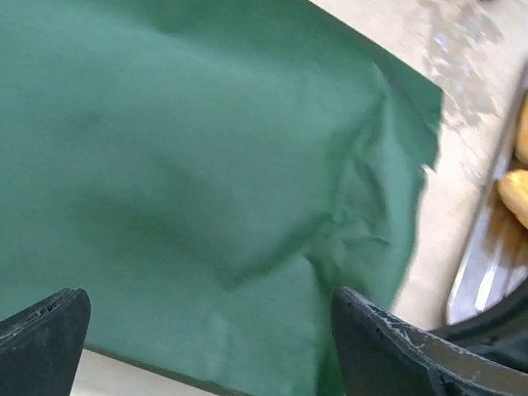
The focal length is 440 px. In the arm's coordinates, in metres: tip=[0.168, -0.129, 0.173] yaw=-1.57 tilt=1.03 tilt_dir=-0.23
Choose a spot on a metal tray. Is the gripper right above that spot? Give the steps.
Metal tray: at (502, 256)
Going straight down, the gripper lands at: (154, 294)
Offset right in the image ≈ 0.353 m
Offset up in the image ≈ 0.035 m
Image right, in the arm's axes = (cos(yaw), sin(yaw)) = (cos(-1.57), sin(-1.57)) = (0.001, -1.000)
Image up, in the arm's axes = (-sin(yaw), cos(yaw)) = (1.000, 0.001)
Move = offset right × image right + offset up × image up = 0.353 × (0.001, -1.000) + 0.035 × (1.000, 0.001) = (0.035, -0.353) m
Goal = tip + move = (0.168, -0.129) + (0.035, -0.353) = (0.203, -0.482) m
Length of the move = √(0.035² + (-0.353)²) = 0.355 m
Lined up (within 0.02 m)? 0.355 ≥ 0.02, so no
